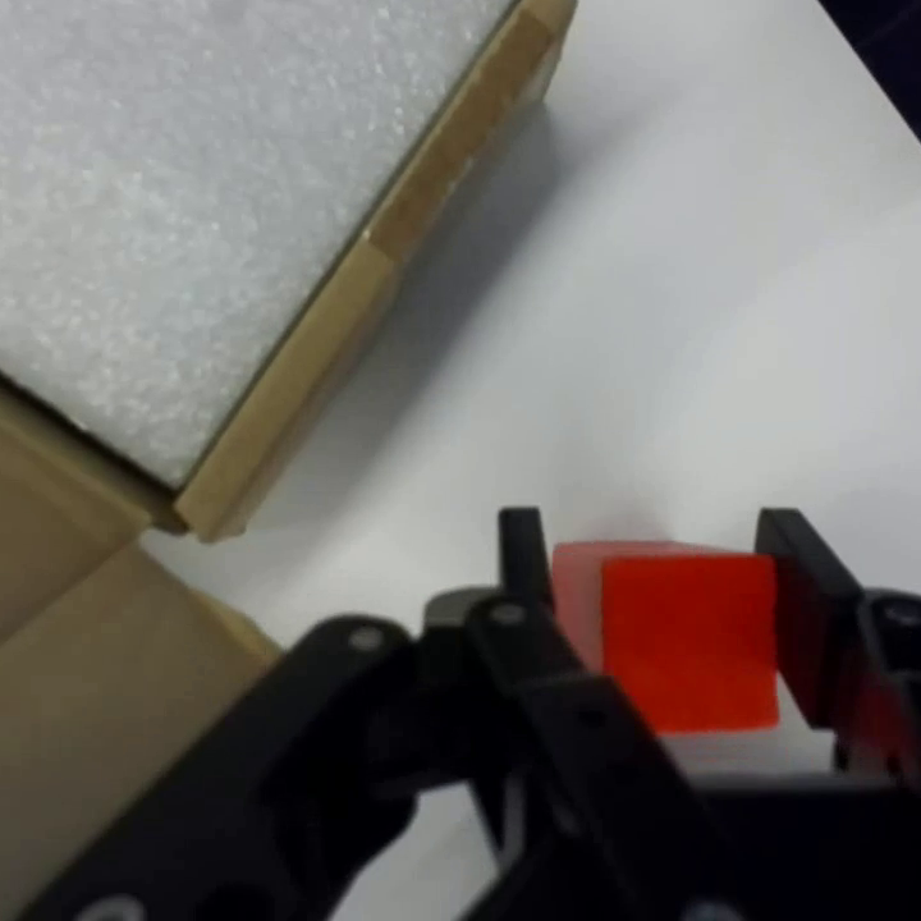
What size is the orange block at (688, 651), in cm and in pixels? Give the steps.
Actual span ~ 2.9 cm
Endpoints: (687, 556), (690, 732)
Span in pixels = sqrt((690 - 687)**2 + (732 - 556)**2) = 176 px
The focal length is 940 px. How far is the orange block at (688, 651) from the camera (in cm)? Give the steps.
Depth = focal length * actual span / span in pixels = 940 * 2.9 / 176 = 15.5 cm
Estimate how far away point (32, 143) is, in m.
0.164
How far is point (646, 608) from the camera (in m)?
0.154
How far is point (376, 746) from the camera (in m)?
0.115
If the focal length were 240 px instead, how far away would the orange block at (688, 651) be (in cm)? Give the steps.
Depth = focal length * actual span / span in pixels = 240 * 2.9 / 176 = 4.0 cm
